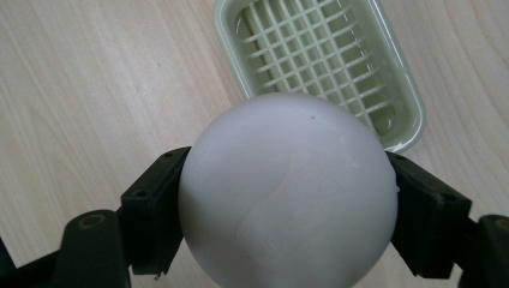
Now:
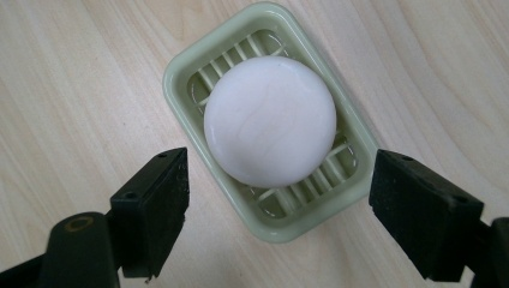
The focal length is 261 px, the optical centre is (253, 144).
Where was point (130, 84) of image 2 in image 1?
[168, 24]
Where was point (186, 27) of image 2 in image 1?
out of view
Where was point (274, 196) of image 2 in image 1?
hidden
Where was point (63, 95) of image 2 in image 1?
[97, 30]
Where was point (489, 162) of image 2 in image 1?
out of view
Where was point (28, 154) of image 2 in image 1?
[58, 89]
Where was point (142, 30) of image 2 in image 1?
out of view
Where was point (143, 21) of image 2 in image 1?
out of view
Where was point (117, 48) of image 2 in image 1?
out of view
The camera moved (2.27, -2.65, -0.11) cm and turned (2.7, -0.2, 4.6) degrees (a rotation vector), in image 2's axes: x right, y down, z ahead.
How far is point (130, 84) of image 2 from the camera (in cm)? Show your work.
In image 1: (168, 24)
Lens distortion: small
With the camera's turn undone = (168, 24) rotated by (-2.7, 0.2, -4.6) degrees = (162, 46)
Disparity in y = 46 - 84 = -38 px
Pixels from centre = 46 - 144 = -98 px
Depth = (focal length * move down - pixels from centre * move ahead) / disparity = (261 * (-2.65) - (-98) * (-0.11)) / (-38) = (-691.65 - 10.78) / (-38) = -702.43 / (-38) = 18.5 cm
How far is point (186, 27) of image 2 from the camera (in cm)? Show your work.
In image 1: out of view, so can't triangulate
Depth ~ 17.5 cm
